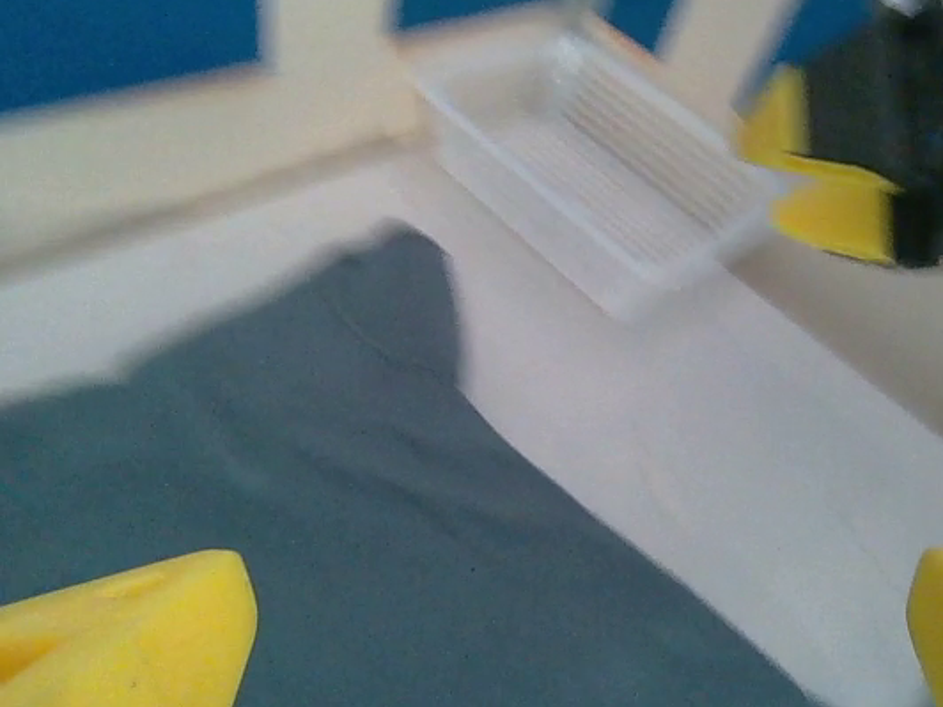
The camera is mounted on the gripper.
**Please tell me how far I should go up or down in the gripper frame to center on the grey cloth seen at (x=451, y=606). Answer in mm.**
Go 293 millimeters down.

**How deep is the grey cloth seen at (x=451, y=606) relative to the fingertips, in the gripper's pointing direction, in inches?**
Approx. 10.4 inches.

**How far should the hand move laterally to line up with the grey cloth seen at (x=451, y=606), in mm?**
Just about 81 millimeters left.

